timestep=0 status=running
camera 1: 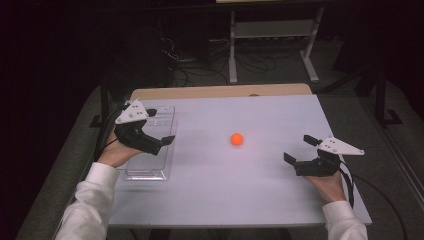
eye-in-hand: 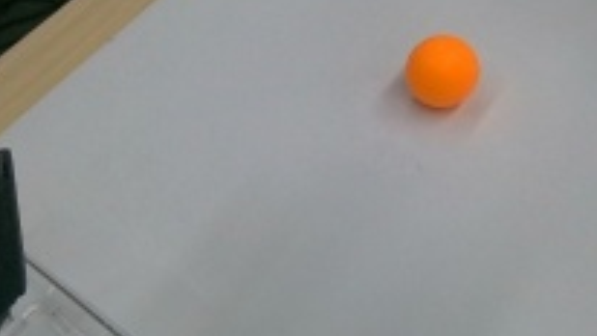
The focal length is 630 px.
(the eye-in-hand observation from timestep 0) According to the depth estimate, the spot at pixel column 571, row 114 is 0.353 meters from the camera.
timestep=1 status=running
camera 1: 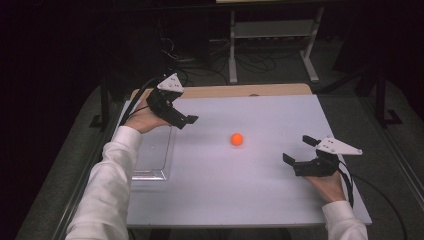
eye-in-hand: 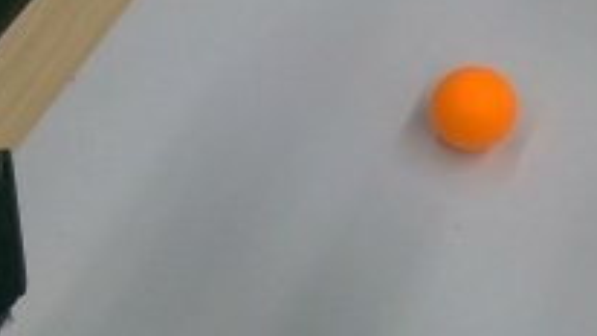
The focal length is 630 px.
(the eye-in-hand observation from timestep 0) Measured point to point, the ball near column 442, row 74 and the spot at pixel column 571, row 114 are 0.079 meters apart.
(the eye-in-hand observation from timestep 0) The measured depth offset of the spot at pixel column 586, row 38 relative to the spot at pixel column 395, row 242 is 0.062 meters.
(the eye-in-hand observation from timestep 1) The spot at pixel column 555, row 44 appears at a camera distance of 0.344 meters.
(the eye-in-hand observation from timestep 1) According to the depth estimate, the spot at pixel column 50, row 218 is 0.349 meters from the camera.
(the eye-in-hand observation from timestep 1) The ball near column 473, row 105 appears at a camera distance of 0.294 meters.
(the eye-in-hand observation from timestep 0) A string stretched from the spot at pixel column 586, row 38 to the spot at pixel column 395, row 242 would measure 0.182 meters.
